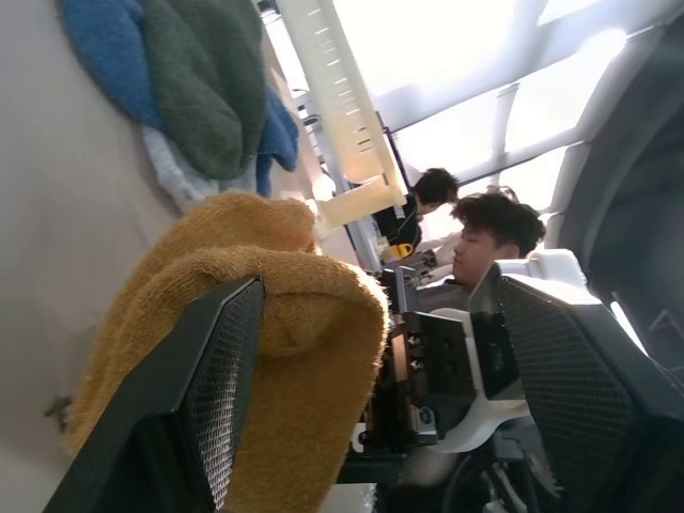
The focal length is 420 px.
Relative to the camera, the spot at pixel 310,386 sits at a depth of 121mm.
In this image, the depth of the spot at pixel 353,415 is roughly 116mm.
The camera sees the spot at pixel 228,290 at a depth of 92mm.
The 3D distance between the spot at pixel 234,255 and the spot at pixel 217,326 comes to 30mm.
